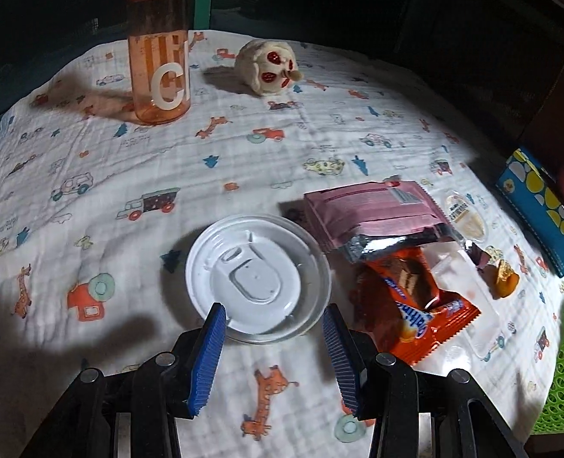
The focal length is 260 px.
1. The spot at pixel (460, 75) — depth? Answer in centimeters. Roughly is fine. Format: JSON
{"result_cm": 53}
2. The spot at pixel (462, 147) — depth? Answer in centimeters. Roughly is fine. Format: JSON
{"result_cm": 40}
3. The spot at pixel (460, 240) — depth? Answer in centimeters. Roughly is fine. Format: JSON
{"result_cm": 18}
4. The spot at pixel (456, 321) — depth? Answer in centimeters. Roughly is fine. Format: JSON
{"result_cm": 14}
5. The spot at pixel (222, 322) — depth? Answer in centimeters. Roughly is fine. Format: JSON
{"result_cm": 11}
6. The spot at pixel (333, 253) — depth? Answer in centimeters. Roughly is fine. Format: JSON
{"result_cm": 21}
